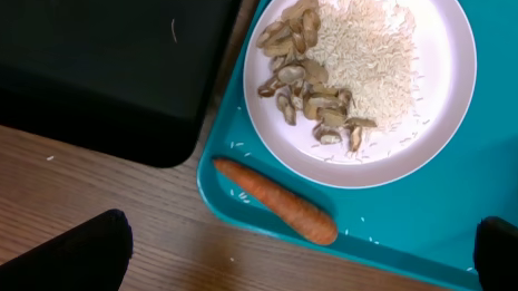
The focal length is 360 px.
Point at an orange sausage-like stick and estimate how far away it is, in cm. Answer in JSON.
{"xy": [275, 201], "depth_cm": 30.3}
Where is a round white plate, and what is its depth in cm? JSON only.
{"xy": [436, 68], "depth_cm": 30.5}
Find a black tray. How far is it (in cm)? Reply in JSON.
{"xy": [81, 12], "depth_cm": 26.7}
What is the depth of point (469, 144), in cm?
33.3
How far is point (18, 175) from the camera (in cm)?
29.7
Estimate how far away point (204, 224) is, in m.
0.33
